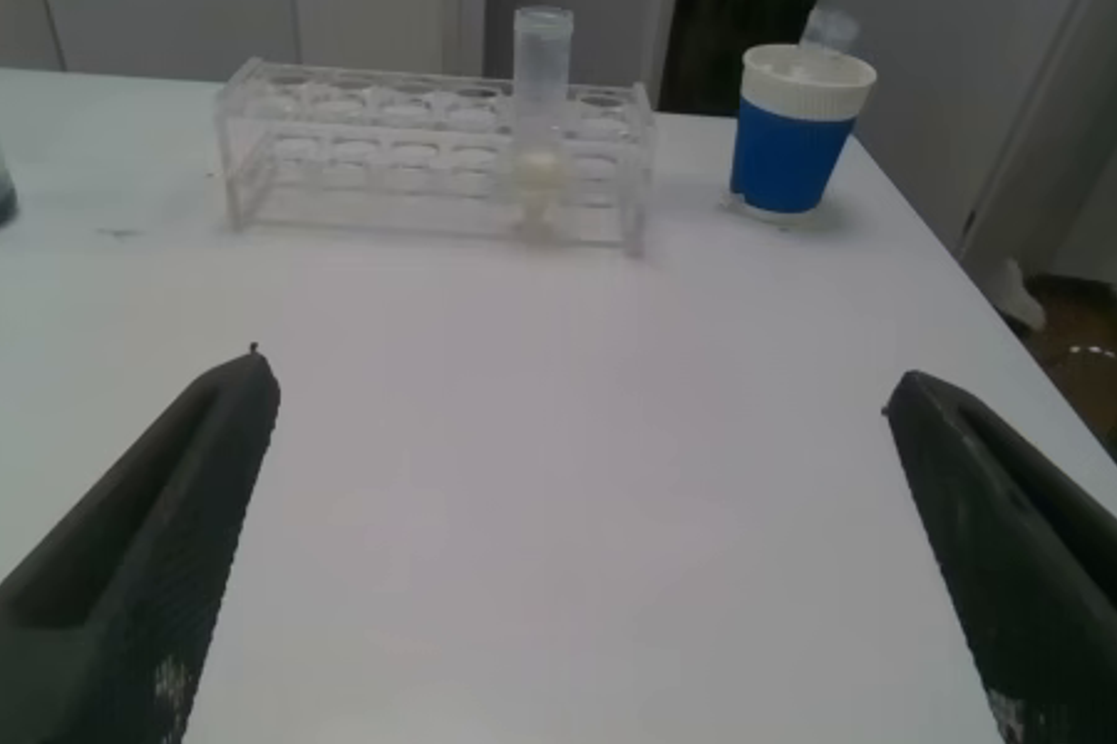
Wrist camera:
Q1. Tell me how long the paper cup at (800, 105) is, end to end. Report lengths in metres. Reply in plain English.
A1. Looks like 0.095 m.

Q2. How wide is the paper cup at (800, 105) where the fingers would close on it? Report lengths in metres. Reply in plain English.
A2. That'd be about 0.062 m.

